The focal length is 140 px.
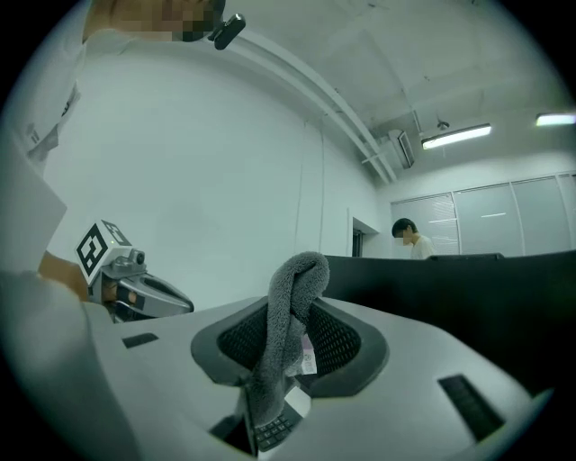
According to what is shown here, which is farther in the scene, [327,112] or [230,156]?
[327,112]

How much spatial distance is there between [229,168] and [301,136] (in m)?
0.941

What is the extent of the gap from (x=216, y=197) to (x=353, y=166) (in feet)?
6.978

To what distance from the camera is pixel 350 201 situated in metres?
1.805

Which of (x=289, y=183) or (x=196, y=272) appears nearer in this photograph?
(x=196, y=272)

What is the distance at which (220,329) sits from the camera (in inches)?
2.19

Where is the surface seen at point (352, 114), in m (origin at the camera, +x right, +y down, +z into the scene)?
(0.746, -1.322, 1.253)

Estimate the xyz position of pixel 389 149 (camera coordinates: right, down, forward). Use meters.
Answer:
(1.697, -1.302, 1.820)

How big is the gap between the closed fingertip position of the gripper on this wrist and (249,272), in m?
0.865

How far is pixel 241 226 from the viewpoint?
0.890 metres

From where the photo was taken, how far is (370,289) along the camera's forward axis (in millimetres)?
202

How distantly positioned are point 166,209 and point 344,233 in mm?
1723

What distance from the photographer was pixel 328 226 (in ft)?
4.744

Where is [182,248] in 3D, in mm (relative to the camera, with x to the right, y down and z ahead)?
(-613, 129, 658)

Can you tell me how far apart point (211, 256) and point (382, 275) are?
2.777 feet

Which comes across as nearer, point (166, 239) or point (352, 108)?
point (166, 239)

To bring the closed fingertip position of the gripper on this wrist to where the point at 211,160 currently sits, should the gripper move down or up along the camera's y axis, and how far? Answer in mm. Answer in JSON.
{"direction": "up", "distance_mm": 498}

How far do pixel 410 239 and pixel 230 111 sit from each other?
77.25 inches

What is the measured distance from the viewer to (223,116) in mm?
846

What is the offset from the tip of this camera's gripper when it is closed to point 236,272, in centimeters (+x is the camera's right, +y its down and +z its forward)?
(-34.0, 24.7, 72.7)

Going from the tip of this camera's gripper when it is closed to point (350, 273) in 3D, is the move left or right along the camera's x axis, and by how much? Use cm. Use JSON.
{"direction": "right", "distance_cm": 12.5}

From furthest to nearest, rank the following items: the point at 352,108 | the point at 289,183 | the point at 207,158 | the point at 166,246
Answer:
the point at 352,108 → the point at 289,183 → the point at 207,158 → the point at 166,246

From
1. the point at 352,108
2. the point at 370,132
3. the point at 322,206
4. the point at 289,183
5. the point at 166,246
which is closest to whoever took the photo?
the point at 166,246

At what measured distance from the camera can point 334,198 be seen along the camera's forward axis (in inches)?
61.66

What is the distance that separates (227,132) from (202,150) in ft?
0.835

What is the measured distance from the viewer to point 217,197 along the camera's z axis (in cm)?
80.8

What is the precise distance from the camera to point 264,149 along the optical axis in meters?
1.048
